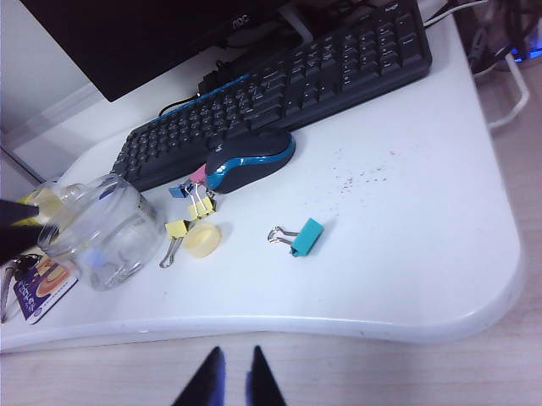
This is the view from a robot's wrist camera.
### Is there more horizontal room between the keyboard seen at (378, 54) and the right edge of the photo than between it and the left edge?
no

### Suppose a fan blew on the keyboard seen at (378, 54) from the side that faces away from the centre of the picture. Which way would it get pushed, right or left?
left

